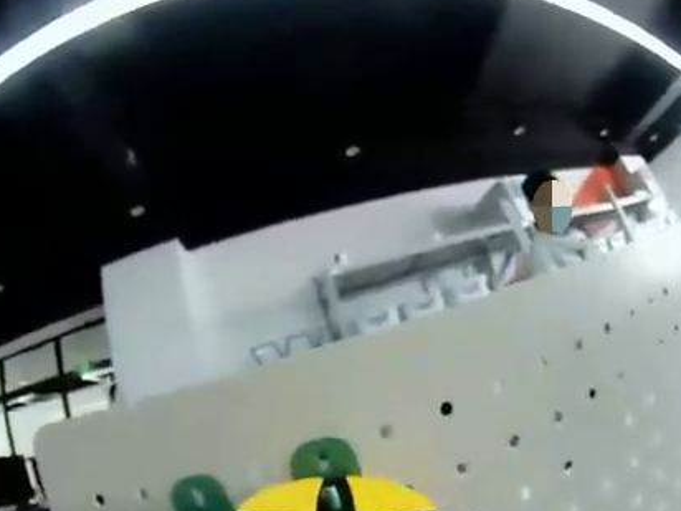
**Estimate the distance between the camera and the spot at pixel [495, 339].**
0.14 m.

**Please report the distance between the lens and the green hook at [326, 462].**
0.11 m.

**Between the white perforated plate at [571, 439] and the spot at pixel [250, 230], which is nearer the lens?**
The white perforated plate at [571, 439].

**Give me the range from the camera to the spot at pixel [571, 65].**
2.21 m.

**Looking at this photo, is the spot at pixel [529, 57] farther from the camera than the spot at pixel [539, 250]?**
Yes.

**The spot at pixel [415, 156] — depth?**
2.69 m.

